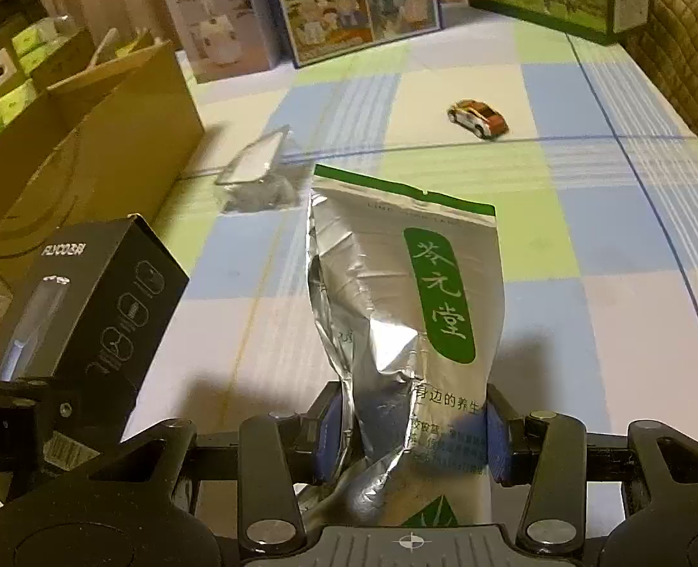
> Judging by depth only, is the surface at 217,30 nearer to the viewer than the surface at 658,471?
no
> Of the surface at 323,99 and the surface at 429,396, which has the smaller depth?
the surface at 429,396
> Camera-to-surface at 126,45 range?
1.152 m
> Compute the depth of the surface at 543,7 in camera coordinates.
0.559 m
> The surface at 613,53: less than 1.2 m from camera?
yes
